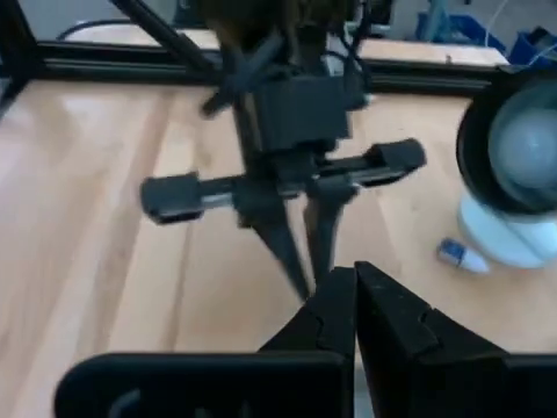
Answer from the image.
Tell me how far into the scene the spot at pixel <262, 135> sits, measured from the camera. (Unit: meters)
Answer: about 0.202 m
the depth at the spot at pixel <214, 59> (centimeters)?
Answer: about 52.1 cm
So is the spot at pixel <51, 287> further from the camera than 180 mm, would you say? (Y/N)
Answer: Y
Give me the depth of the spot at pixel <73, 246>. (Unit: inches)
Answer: about 13.5 in
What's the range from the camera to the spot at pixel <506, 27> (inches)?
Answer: about 93.3 in
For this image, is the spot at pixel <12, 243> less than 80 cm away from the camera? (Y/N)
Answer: Y
